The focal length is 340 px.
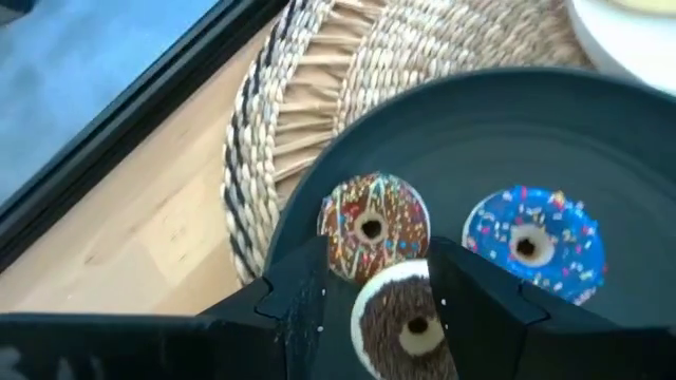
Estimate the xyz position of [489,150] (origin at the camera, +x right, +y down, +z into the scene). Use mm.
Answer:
(68, -20, 155)

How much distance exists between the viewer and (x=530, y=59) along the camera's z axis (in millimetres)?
178

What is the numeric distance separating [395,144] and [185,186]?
0.13 metres

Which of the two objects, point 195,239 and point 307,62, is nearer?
point 195,239

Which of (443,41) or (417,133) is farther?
(443,41)

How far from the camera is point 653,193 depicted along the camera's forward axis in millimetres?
137

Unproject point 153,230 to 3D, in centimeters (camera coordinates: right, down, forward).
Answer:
(-10.9, 2.1, 19.7)

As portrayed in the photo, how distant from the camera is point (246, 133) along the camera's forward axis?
0.20 meters

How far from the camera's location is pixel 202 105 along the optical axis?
0.22 metres

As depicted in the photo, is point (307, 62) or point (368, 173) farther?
point (307, 62)

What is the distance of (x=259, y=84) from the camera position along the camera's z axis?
0.21 m

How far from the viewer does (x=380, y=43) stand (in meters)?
0.20

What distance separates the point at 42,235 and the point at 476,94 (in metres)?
0.26

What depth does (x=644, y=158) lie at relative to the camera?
0.14m

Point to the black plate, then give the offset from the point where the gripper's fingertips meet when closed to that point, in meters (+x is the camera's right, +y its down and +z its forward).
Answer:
[634, 137], offset (0.109, -0.042, 0.028)

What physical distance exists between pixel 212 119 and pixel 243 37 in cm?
6.2

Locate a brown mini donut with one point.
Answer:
[407, 323]

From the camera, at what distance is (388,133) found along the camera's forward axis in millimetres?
158

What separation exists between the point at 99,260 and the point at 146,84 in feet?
0.36

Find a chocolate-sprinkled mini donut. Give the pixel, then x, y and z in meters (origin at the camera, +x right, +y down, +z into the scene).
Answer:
(372, 224), at (0.013, 0.013, 0.146)
